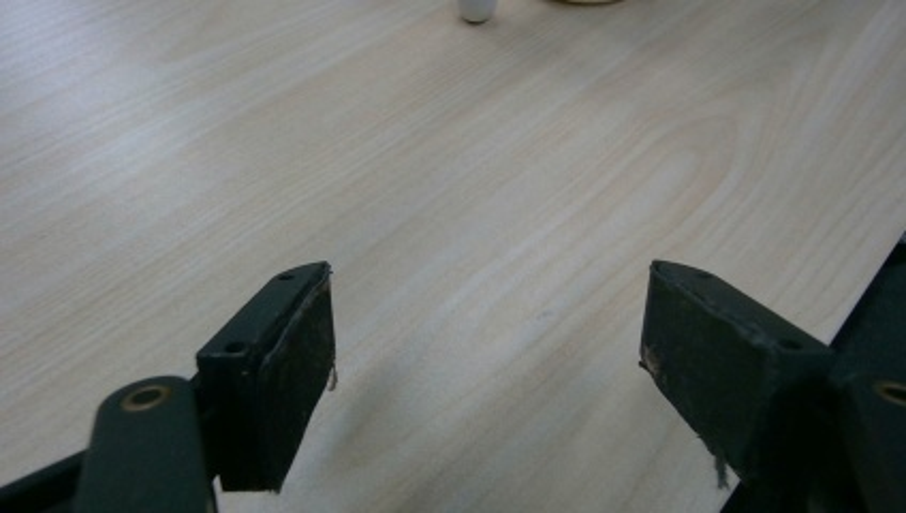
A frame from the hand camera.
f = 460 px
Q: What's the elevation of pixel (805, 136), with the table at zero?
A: It's 0.0cm up.
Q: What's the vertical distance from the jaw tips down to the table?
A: I'd estimate 1.8cm.
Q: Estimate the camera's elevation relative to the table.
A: The camera is at 11.5cm.
